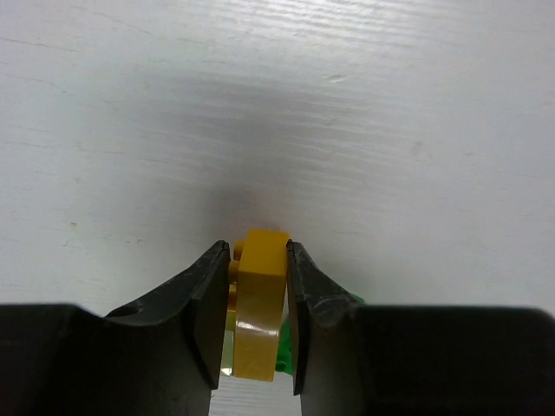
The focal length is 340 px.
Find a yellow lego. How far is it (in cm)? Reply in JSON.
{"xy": [258, 268], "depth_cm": 13.2}
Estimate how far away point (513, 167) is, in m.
0.16
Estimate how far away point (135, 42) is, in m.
0.14
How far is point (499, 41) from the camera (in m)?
0.14
